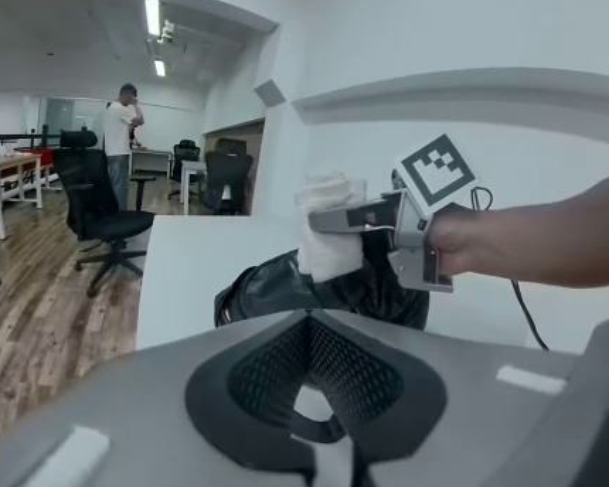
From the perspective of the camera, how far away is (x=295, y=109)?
1469mm

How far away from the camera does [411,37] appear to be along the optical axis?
611 millimetres

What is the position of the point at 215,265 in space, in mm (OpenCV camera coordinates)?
(-215, 57, 508)

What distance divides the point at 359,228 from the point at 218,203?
2.291 meters

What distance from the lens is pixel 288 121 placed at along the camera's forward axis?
148.2cm

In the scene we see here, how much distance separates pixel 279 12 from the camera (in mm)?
1090

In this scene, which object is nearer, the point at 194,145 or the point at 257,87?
the point at 257,87

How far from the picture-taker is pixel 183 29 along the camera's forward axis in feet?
6.281

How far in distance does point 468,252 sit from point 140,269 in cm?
184.4

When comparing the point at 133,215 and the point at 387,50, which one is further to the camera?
the point at 133,215

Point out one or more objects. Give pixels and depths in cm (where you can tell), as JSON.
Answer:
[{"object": "backpack", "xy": [285, 283], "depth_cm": 40.4}, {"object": "cloth", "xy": [329, 256], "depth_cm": 28.1}, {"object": "person", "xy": [125, 119]}]

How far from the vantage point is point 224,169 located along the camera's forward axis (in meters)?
2.108

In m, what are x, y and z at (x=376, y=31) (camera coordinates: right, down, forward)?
(0.371, -1.064, 0.739)

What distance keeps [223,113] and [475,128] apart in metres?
4.107

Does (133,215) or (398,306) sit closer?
(398,306)

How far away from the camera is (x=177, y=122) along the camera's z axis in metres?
4.556

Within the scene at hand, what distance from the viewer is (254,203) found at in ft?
6.592

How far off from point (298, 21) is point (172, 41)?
2947 millimetres
